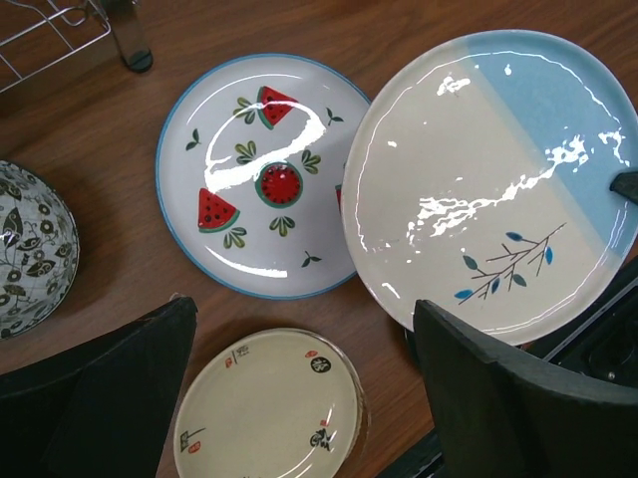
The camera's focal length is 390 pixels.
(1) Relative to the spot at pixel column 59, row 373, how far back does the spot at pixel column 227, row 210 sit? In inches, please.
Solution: 9.7
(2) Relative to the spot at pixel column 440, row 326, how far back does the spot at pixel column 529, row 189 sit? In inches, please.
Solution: 5.7
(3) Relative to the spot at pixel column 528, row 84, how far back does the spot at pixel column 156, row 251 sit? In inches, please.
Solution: 2.6
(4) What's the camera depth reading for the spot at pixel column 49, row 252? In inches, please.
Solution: 11.0
